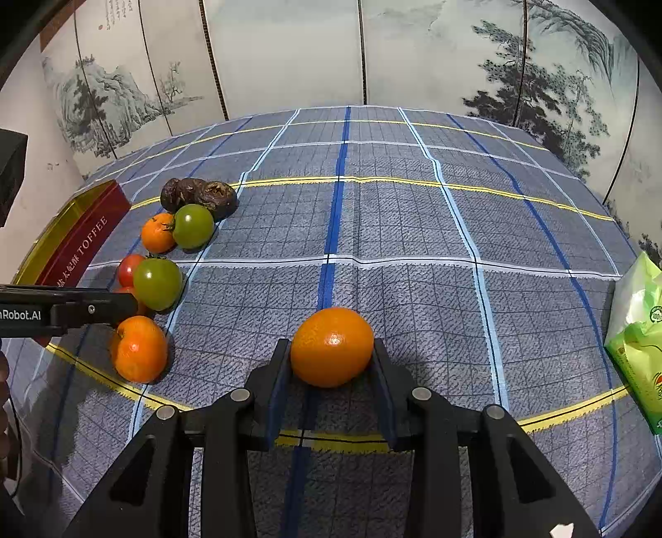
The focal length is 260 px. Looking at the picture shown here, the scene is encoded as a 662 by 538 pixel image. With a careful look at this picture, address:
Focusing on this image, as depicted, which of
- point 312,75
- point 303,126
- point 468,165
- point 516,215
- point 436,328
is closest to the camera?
point 436,328

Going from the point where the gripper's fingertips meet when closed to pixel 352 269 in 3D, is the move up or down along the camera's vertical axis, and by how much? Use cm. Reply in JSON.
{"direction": "up", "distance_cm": 4.4}

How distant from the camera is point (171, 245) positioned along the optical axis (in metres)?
0.19

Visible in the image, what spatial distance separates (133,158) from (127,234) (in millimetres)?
453

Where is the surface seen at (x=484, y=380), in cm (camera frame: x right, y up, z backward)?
(8.3, -5.3, -10.9)

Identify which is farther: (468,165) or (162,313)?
(468,165)

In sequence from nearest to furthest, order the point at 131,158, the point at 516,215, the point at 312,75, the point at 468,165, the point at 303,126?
1. the point at 516,215
2. the point at 468,165
3. the point at 303,126
4. the point at 131,158
5. the point at 312,75

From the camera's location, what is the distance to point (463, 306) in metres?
0.14

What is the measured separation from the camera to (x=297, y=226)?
0.20 meters

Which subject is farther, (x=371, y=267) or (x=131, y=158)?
(x=131, y=158)

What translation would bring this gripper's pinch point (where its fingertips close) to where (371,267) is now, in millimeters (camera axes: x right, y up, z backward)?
(27, 45, -33)

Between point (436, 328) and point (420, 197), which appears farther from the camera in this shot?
point (420, 197)

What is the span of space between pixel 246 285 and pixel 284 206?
3.44 inches

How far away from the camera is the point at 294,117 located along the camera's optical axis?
40.9 centimetres

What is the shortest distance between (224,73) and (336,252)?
0.88 m

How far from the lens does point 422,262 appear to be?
0.16 metres

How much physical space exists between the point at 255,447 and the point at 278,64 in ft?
3.01

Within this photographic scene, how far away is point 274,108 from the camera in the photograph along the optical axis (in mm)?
714

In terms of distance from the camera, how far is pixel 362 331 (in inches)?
4.12

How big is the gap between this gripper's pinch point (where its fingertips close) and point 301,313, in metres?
0.03

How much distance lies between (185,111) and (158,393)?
1.16 meters

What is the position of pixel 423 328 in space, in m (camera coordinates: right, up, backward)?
(0.052, -0.026, -0.132)

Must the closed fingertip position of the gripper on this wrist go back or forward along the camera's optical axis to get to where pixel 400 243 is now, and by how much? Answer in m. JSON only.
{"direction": "forward", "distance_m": 0.045}

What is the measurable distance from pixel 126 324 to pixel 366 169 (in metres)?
0.25

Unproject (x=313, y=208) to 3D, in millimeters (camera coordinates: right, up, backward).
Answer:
(-12, 61, -208)

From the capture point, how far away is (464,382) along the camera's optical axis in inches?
4.33

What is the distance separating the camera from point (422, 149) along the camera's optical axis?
0.908ft
